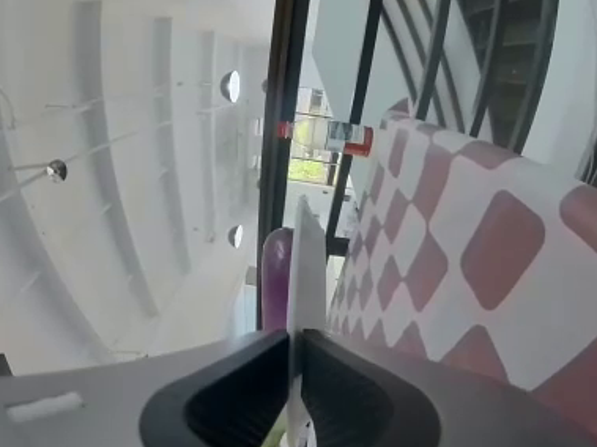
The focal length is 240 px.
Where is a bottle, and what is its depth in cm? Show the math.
Location: (318, 134)
Edge pixels: (278, 126), (372, 142)
Apparent size = √((372 − 278)² + (142 − 126)²) = 95 px
Actual size ≈ 19.9 cm
Depth = focal length × actual size / apparent size = 240 × 19.9 / 95 = 50.3 cm
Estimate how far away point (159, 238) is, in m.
4.361
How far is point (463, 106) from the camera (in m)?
1.726
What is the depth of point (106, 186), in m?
2.998
